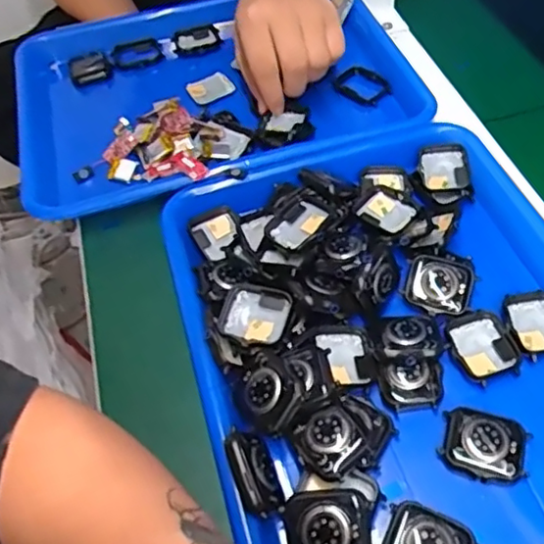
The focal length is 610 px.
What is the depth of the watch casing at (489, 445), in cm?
34.3
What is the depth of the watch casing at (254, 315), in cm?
38.1
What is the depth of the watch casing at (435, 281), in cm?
41.0
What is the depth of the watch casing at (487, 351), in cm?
38.1
